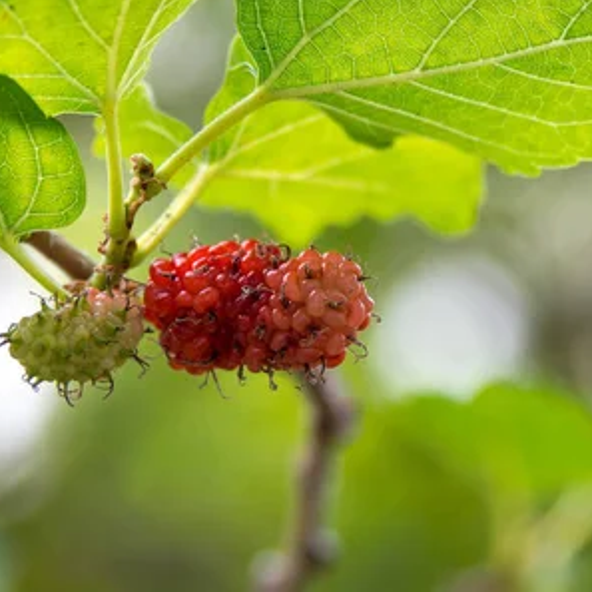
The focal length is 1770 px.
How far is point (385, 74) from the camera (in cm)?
18.9
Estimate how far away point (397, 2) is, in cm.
18.4
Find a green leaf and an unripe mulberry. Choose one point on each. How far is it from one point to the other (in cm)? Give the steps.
Green leaf: pixel (501, 2), depth ≈ 18.3 cm
Unripe mulberry: pixel (256, 307), depth ≈ 19.1 cm
Difference in the image plane ≈ 4.2 cm
Depth difference = 19.1 - 18.3 = 0.8 cm
Straight-line distance = √(difference in the image plane² + depth difference²) = √(4.2² + 0.8²) = 4.3 cm
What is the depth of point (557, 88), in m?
0.191
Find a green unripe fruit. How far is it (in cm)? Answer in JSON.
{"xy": [78, 339], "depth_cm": 17.9}
